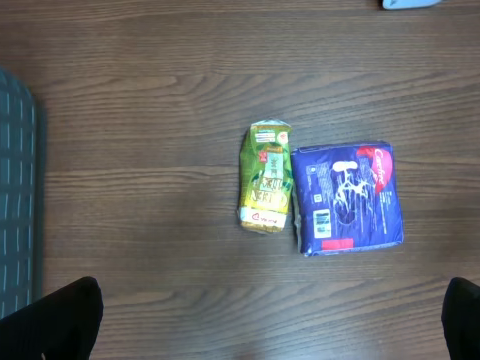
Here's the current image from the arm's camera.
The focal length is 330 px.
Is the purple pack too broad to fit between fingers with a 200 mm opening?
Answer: No
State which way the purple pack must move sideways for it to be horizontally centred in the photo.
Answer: Left
